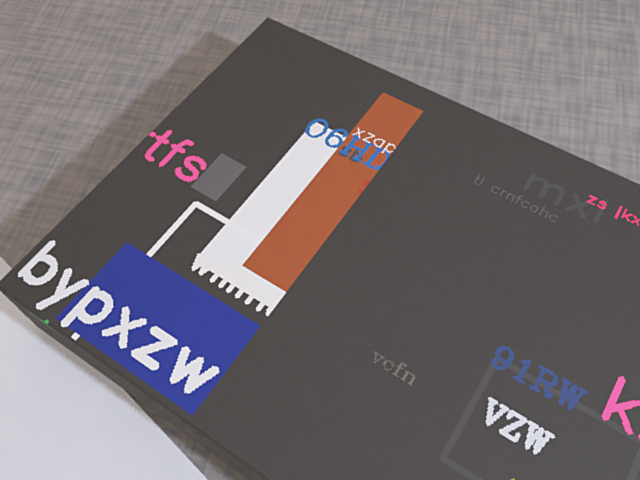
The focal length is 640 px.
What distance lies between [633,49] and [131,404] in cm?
26.6

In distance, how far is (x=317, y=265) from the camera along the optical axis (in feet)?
0.660

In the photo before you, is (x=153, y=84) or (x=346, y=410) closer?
(x=346, y=410)

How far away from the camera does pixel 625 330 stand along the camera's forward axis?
188 millimetres

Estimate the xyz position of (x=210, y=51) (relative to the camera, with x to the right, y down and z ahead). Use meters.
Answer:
(-0.052, -0.089, 0.299)

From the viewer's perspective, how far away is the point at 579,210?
0.210 m

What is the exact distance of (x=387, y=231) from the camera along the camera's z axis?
20.7 cm

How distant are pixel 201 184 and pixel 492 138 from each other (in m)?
0.104

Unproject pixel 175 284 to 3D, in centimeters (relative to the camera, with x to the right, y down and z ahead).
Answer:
(-4.5, 1.4, 19.9)

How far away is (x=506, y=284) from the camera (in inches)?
7.73

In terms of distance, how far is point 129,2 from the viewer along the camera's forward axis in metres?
0.318

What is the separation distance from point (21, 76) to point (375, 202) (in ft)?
0.614

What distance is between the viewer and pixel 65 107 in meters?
0.283

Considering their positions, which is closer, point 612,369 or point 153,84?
point 612,369

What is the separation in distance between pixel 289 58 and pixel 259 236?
8.1 cm

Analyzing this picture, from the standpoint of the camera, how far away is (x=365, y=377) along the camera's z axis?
0.598 ft

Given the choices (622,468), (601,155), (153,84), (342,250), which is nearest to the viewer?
(622,468)

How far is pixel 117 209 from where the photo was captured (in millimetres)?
214

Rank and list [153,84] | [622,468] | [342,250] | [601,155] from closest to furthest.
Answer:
1. [622,468]
2. [342,250]
3. [601,155]
4. [153,84]

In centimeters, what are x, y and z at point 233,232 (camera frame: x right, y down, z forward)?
(-2.8, -0.2, 20.8)

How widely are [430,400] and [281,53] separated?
14.6 centimetres

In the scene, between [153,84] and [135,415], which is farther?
[153,84]

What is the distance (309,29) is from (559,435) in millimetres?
215
